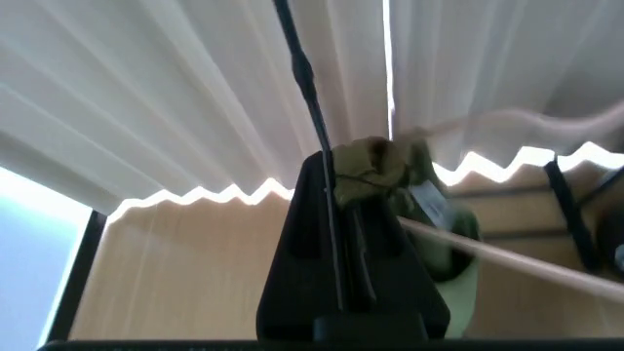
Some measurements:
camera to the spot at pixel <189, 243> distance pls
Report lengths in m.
1.383 metres.

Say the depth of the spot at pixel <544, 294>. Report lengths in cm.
98.0 centimetres.

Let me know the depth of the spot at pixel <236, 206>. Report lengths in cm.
141.3 centimetres.

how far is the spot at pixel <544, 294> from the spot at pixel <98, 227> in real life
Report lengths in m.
1.746 metres.

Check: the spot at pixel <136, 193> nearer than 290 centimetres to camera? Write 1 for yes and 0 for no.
1

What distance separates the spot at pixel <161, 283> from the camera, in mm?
1329 millimetres.

